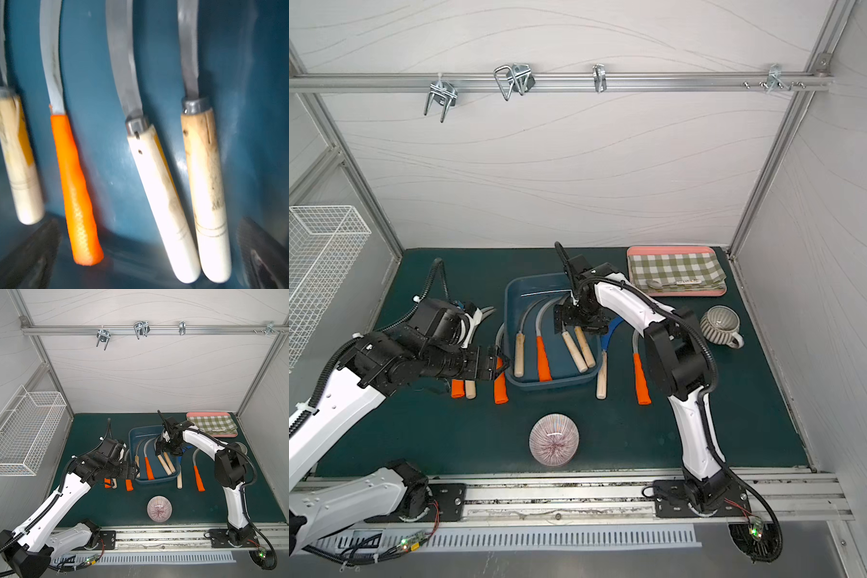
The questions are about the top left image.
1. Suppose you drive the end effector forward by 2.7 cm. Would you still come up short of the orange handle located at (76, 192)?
yes
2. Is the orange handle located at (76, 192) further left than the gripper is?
yes
